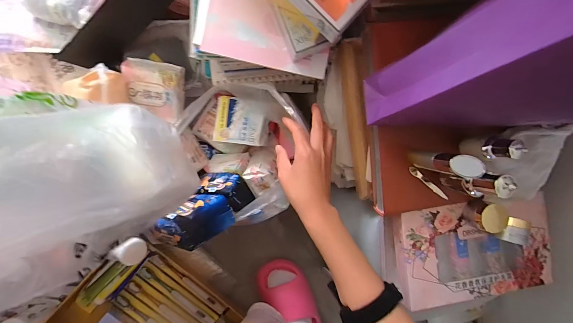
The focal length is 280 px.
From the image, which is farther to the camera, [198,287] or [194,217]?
[198,287]

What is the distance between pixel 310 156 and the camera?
36.8 centimetres

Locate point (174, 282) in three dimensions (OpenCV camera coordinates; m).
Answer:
(-0.237, 0.255, 0.579)

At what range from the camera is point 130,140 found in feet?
0.762

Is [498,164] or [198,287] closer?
[498,164]

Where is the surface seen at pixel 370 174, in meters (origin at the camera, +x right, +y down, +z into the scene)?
(0.122, 0.019, 0.402)

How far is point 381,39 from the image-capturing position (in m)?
0.352

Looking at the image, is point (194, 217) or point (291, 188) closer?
point (291, 188)

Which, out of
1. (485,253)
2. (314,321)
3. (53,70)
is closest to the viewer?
(485,253)

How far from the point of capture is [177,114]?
51.7 cm

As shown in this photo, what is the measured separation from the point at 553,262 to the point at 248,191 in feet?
1.641

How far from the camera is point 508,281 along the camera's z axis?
0.416 meters

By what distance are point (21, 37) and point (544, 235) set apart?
0.919 metres

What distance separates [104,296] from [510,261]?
692mm

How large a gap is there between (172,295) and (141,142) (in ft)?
1.502

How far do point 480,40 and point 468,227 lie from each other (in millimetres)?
293

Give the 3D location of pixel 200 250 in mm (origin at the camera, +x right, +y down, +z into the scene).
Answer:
(-187, 194, 602)

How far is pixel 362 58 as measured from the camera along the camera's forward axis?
385 mm

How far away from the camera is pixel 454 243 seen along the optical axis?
0.409 meters

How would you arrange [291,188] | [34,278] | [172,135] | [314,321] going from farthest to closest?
[314,321]
[291,188]
[172,135]
[34,278]

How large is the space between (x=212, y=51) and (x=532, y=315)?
75.8 cm

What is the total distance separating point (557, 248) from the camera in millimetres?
408

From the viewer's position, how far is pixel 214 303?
597 mm
